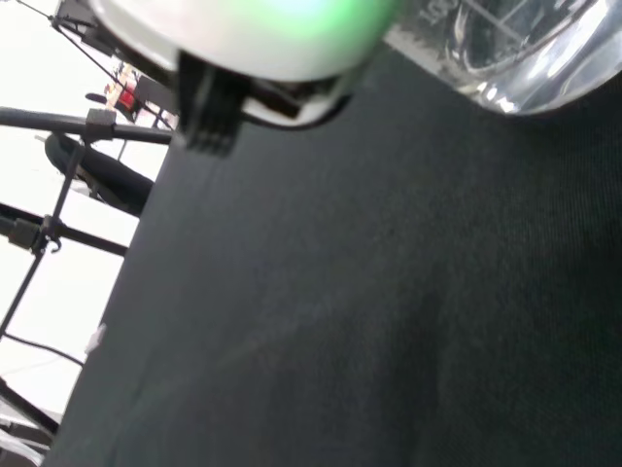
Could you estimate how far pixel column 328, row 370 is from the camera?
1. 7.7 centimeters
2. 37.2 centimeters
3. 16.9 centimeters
3
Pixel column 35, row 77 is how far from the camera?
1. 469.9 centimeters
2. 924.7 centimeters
1
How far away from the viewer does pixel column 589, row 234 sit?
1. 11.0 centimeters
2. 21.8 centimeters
1
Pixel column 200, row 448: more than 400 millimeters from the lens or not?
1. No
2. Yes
1
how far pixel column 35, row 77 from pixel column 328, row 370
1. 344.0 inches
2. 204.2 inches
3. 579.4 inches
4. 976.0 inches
2
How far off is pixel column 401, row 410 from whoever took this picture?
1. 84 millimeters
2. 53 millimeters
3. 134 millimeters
3
